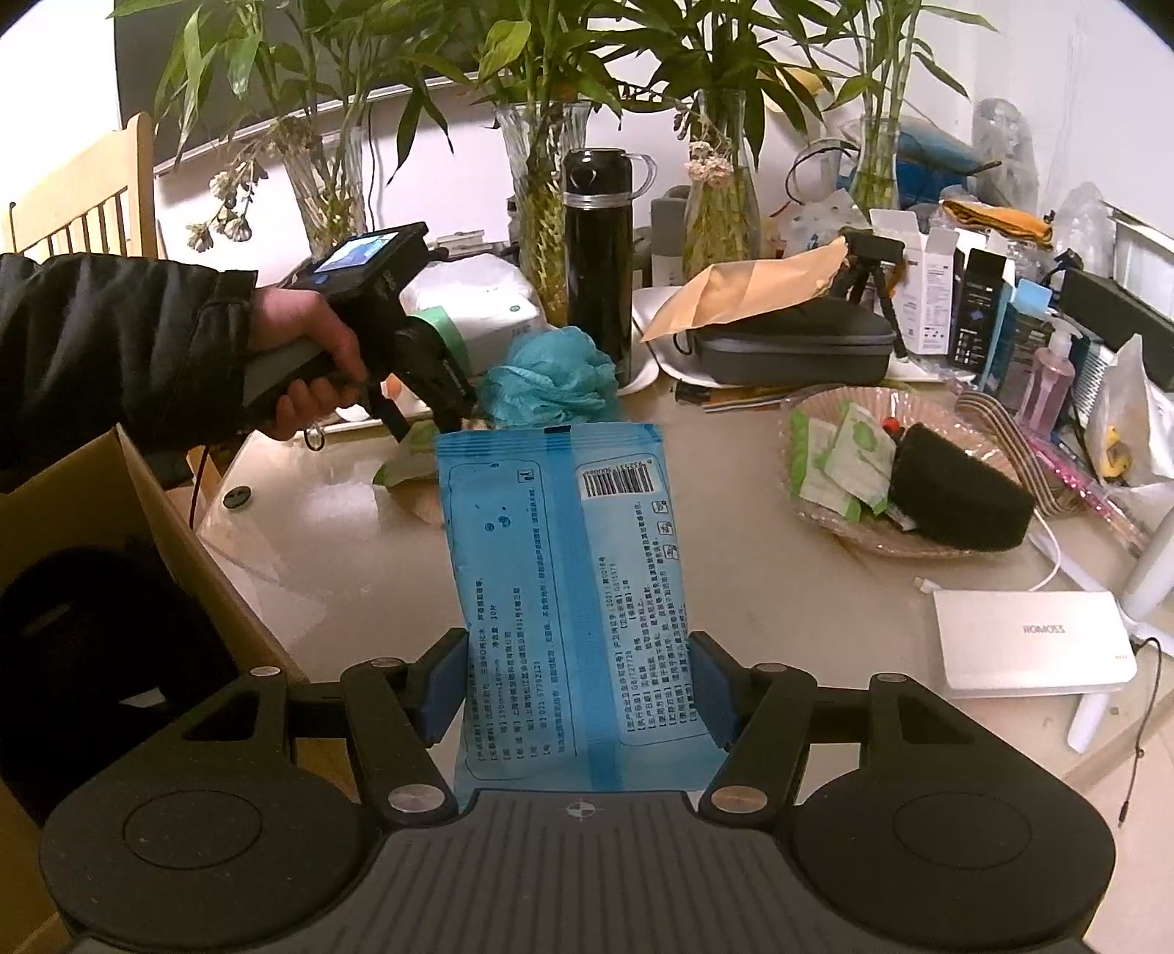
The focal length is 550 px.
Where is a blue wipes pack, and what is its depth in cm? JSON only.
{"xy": [558, 551], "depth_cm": 13.3}
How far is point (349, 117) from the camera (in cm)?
45.0
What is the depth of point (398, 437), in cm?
40.8
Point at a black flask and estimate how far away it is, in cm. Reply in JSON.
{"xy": [599, 257], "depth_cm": 45.6}
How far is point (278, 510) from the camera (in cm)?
42.9
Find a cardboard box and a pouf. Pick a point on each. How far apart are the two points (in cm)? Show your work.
Cardboard box: at (147, 588), depth ≈ 24.5 cm
Pouf: at (551, 382), depth ≈ 40.1 cm
Difference across the image ≈ 26.9 cm
Depth difference = 40.1 − 24.5 = 15.6 cm
Straight-line distance = √(difference across the image² + depth difference²) = √(26.9² + 15.6²) = 31.1 cm
